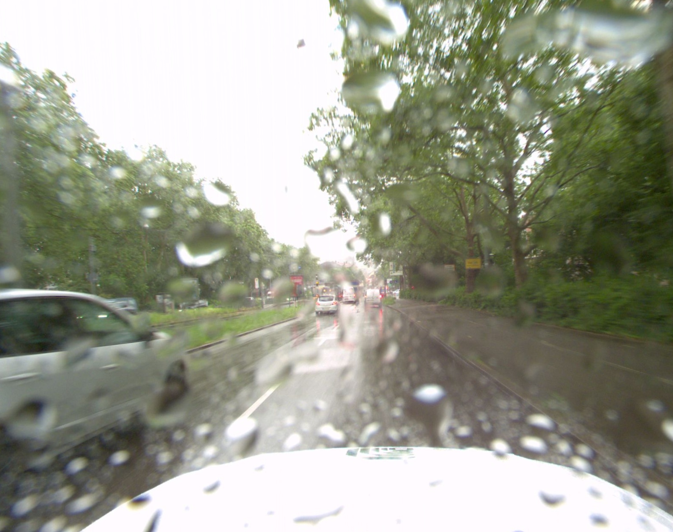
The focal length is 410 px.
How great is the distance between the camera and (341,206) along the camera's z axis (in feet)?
81.3

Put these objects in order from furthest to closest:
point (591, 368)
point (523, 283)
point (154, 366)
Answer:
point (523, 283)
point (591, 368)
point (154, 366)

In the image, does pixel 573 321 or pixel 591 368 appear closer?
pixel 591 368

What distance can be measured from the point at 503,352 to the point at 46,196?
3027 cm

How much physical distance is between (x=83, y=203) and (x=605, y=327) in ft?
123

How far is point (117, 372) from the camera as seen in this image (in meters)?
4.39

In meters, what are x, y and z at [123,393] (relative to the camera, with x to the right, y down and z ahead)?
(-2.19, 1.33, 4.46)

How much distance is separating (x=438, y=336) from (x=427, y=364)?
4.53m

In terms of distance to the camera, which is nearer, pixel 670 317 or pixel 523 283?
pixel 670 317

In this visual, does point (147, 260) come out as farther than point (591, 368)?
Yes

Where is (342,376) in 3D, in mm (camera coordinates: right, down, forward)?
(126, 1990, 7464)

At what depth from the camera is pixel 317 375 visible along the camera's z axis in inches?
304

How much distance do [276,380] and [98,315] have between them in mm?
3456

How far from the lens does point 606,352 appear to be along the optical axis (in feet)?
25.4

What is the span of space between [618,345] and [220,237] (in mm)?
61906

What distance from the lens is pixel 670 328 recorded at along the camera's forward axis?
8384 mm

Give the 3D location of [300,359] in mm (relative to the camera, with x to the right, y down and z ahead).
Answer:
(-812, 2156, 9607)

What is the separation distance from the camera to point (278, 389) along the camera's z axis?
22.0ft

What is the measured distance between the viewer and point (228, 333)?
15.9 m

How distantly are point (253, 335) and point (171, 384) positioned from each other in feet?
35.1

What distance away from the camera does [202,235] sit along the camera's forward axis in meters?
55.5

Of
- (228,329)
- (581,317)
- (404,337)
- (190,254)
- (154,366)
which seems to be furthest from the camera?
(190,254)

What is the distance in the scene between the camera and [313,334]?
3071cm
